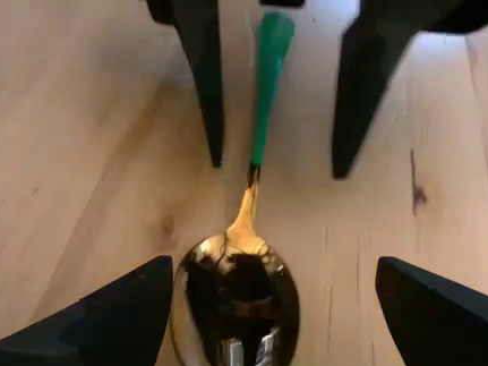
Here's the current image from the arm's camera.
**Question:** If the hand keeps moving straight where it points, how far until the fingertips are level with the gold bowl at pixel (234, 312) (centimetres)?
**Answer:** 0.8 centimeters

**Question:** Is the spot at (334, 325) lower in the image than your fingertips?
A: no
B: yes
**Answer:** B

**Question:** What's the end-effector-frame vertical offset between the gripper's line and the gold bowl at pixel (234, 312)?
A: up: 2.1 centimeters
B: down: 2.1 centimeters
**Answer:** B

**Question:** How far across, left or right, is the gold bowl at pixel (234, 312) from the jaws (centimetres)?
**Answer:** Left: 0.9 centimeters

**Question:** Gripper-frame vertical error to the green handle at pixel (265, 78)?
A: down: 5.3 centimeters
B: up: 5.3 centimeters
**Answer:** B

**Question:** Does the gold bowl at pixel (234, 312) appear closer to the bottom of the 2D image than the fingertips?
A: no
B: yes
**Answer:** B

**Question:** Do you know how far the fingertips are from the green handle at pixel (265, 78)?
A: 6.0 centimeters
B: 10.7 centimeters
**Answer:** B

